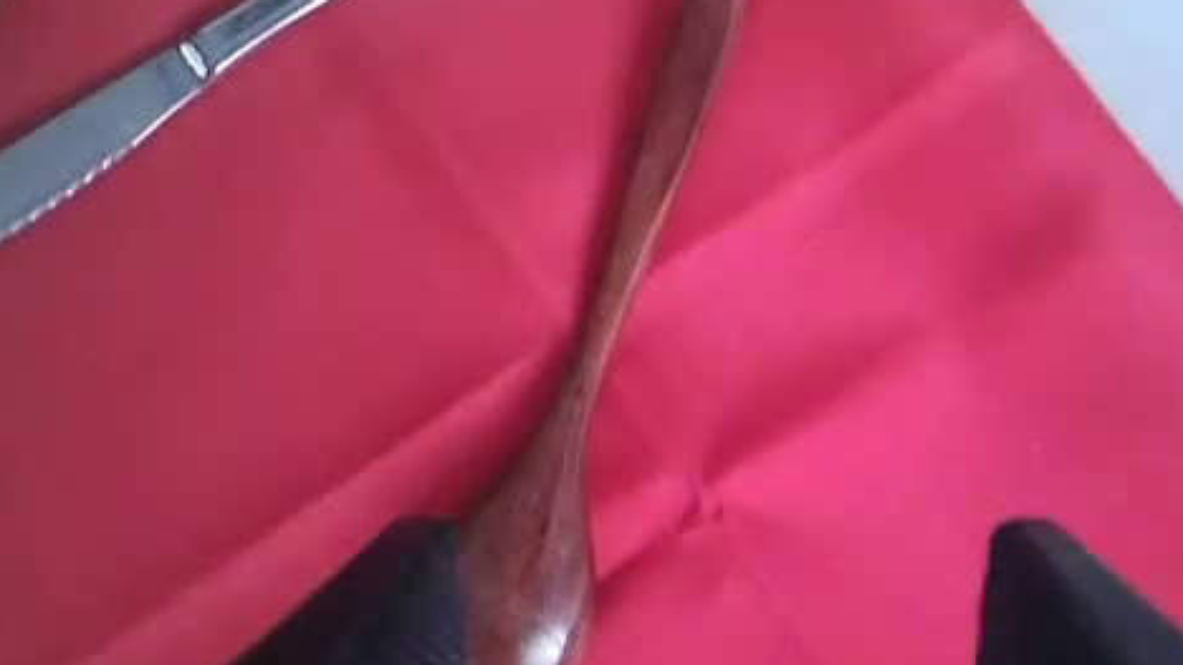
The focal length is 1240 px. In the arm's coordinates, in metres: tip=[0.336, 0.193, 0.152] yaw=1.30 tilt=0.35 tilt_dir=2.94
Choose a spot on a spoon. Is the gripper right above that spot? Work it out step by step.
Spoon: at (602, 335)
Spot straight below the gripper: (726, 405)
Gap right in the picture ≈ -0.028 m
Gap up in the picture ≈ 0.015 m
Picture right, in the arm's axes = (cos(yaw), sin(yaw)) = (cos(1.30), sin(1.30)) = (0.267, 0.964)
Picture up, in the arm's axes = (-sin(yaw), cos(yaw)) = (-0.964, 0.267)
Move = gap right × picture right + gap up × picture up = -0.028 × (0.267, 0.964) + 0.015 × (-0.964, 0.267) = (-0.022, -0.023) m
New position = tip + move = (0.336, 0.193) + (-0.022, -0.023) = (0.314, 0.170) m
Length of the move = √((-0.022)² + (-0.023)²) = 0.032 m
Lined up (within 0.02 m)? 0.032 ≥ 0.02, so no
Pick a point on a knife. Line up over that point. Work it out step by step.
Knife: at (246, 18)
Spot straight below the gripper: (726, 405)
Gap right in the picture ≈ -0.111 m
Gap up in the picture ≈ 0.084 m
Picture right, in the arm's axes = (cos(yaw), sin(yaw)) = (cos(1.30), sin(1.30)) = (0.267, 0.964)
Picture up, in the arm's axes = (-sin(yaw), cos(yaw)) = (-0.964, 0.267)
Move = gap right × picture right + gap up × picture up = -0.111 × (0.267, 0.964) + 0.084 × (-0.964, 0.267) = (-0.111, -0.085) m
New position = tip + move = (0.336, 0.193) + (-0.111, -0.085) = (0.225, 0.108) m
Length of the move = √((-0.111)² + (-0.085)²) = 0.140 m
Already lined up (within 0.02 m)? 0.140 ≥ 0.02, so no
